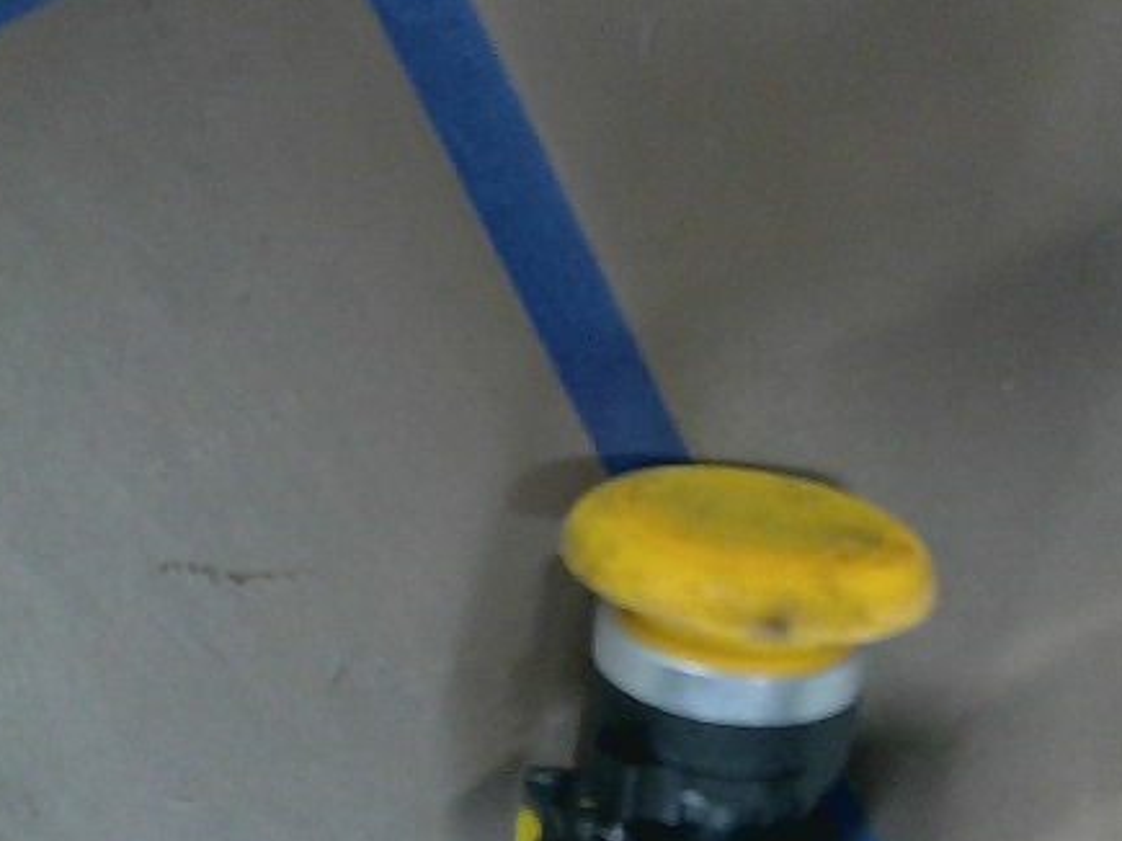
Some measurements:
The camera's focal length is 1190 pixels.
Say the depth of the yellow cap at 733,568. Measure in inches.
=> 4.6 in
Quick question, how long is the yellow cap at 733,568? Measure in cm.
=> 3.8 cm
